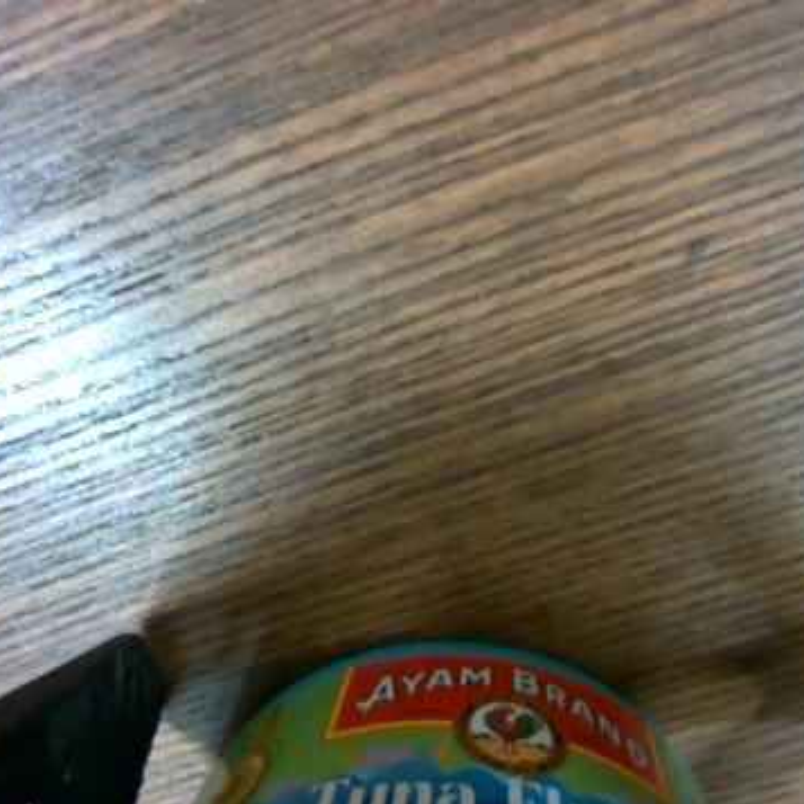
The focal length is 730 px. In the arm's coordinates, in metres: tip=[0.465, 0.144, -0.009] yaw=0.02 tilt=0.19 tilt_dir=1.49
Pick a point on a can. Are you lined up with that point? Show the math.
Can: at (429, 728)
Where the gripper would land: (502, 671)
Error right in the picture ≈ -0.009 m
Error up in the picture ≈ 0.003 m
Picture right, in the arm's axes = (cos(yaw), sin(yaw)) = (cos(0.02), sin(0.02)) = (1.000, 0.020)
Picture up, in the arm's axes = (-sin(yaw), cos(yaw)) = (-0.020, 1.000)
Move = error right * picture right + error up * picture up = -0.009 * (1.000, 0.020) + 0.003 * (-0.020, 1.000) = (-0.009, 0.003) m
Target = tip + move = (0.465, 0.144) + (-0.009, 0.003) = (0.456, 0.147) m
Length of the move = sqrt((-0.009)^2 + 0.003^2) = 0.009 m
Lined up (within 0.02 m)? 0.009 < 0.02, so yes
